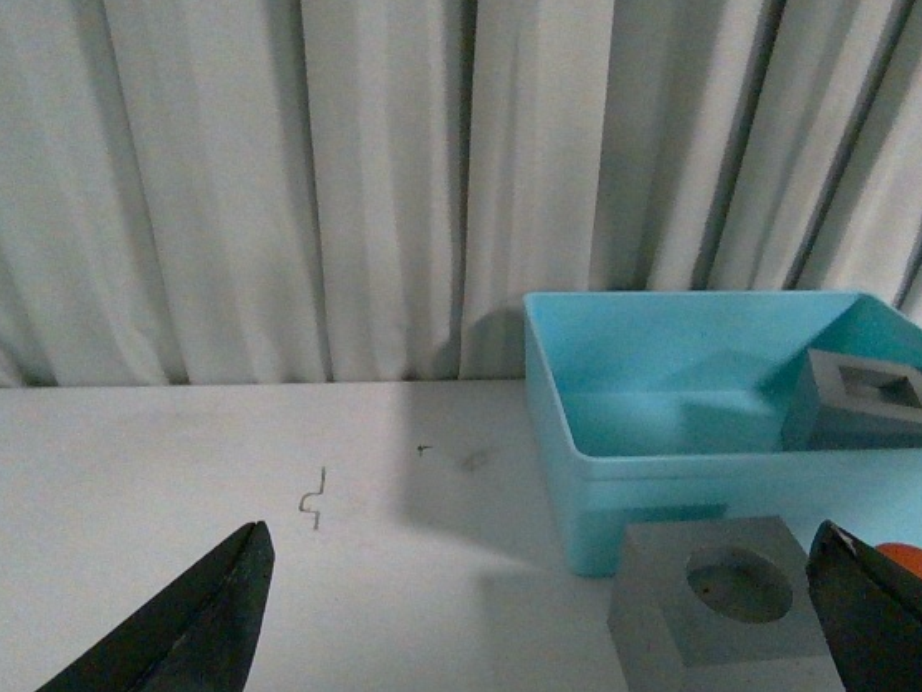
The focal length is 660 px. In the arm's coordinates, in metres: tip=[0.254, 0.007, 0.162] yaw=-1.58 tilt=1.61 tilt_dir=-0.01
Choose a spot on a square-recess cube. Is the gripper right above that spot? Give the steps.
Square-recess cube: pixel (853, 404)
Spot straight below the gripper: below the picture
Offset right in the picture ≈ 0.269 m
Offset up in the picture ≈ 0.325 m
Picture right, in the arm's axes = (cos(yaw), sin(yaw)) = (cos(-1.58), sin(-1.58)) = (-0.009, -1.000)
Picture up, in the arm's axes = (-sin(yaw), cos(yaw)) = (1.000, -0.009)
Move = offset right × picture right + offset up × picture up = 0.269 × (-0.009, -1.000) + 0.325 × (1.000, -0.009) = (0.323, -0.272) m
New position = tip + move = (0.254, 0.007) + (0.323, -0.272) = (0.577, -0.265) m
Distance to move = √(0.323² + (-0.272)²) = 0.422 m
Lined up (within 0.02 m)? 0.422 ≥ 0.02, so no
